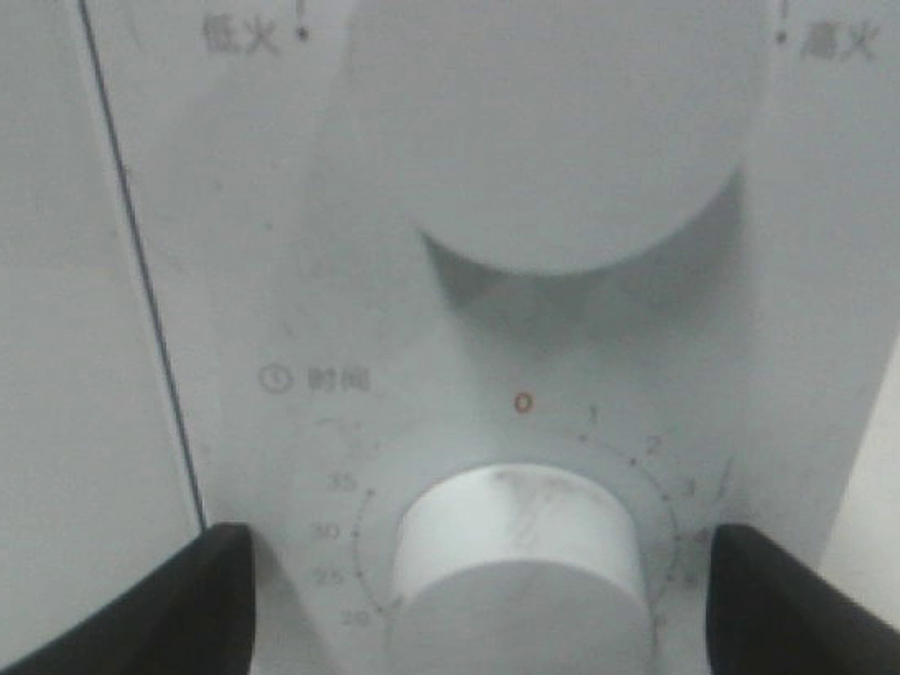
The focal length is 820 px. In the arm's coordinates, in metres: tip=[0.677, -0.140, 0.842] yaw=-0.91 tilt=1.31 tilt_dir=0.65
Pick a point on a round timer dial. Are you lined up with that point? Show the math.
Round timer dial: at (517, 568)
Spot straight below the gripper: (485, 576)
Error right in the picture ≈ 0.003 m
Error up in the picture ≈ -0.010 m
Picture right, in the arm's axes = (cos(yaw), sin(yaw)) = (cos(-0.91), sin(-0.91)) = (0.614, -0.790)
Picture up, in the arm's axes = (-sin(yaw), cos(yaw)) = (0.790, 0.614)
Move = error right * picture right + error up * picture up = 0.003 * (0.614, -0.790) + (-0.010) * (0.790, 0.614) = (-0.006, -0.009) m
Target = tip + move = (0.677, -0.140) + (-0.006, -0.009) = (0.671, -0.149) m
Length of the move = sqrt((-0.006)^2 + (-0.009)^2) = 0.011 m
Lined up (within 0.02 m)? 0.011 < 0.02, so yes
